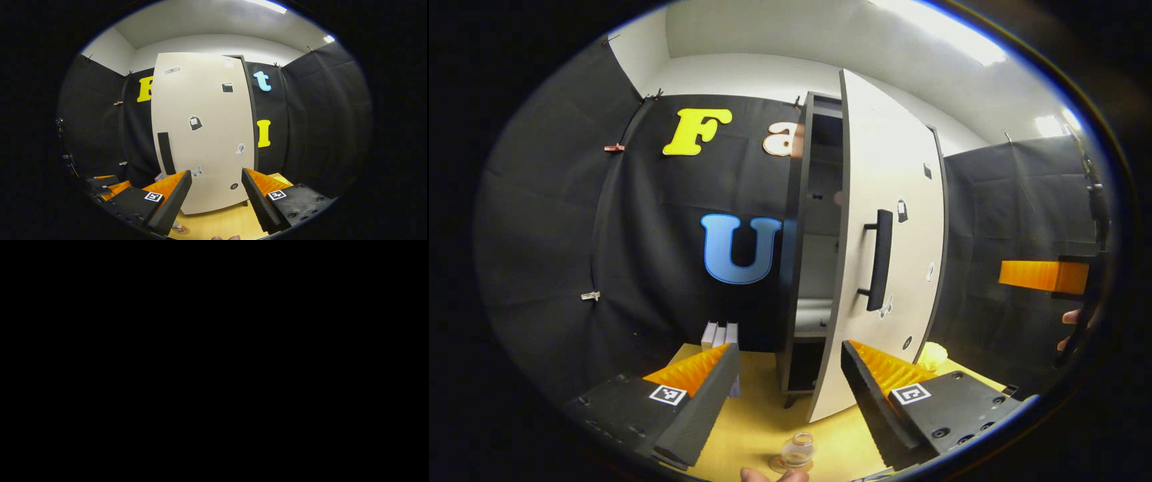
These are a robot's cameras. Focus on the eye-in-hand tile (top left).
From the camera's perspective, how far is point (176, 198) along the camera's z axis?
0.252 ft

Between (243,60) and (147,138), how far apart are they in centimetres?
96.7

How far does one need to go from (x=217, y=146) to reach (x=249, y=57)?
4.281 feet

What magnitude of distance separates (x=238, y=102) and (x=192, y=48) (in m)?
1.214

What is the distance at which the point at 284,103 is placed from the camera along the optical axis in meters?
1.012

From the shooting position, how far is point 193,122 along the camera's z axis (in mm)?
339

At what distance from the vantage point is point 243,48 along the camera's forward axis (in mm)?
1062

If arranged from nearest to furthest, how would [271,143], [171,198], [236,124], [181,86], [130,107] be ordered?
[171,198], [181,86], [236,124], [130,107], [271,143]

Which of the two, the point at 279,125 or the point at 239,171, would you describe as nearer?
the point at 239,171

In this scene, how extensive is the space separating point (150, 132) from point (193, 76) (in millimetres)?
747

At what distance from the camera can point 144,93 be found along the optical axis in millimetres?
837

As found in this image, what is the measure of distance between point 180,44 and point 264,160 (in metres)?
1.879

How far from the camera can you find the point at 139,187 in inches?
27.61

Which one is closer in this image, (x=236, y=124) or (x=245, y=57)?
(x=236, y=124)

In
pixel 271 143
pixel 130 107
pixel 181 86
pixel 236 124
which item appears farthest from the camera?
pixel 271 143

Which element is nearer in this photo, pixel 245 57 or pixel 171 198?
pixel 171 198

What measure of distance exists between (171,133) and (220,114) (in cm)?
17.6

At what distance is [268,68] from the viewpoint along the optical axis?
1.028m

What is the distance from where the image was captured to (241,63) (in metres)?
0.415

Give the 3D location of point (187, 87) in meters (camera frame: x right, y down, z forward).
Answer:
(-0.086, -0.133, 0.336)

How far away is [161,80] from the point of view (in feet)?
1.004

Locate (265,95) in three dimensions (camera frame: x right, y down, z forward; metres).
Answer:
(0.536, -0.312, 1.000)

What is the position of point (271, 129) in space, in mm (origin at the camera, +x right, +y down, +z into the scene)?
(592, 77, 996)
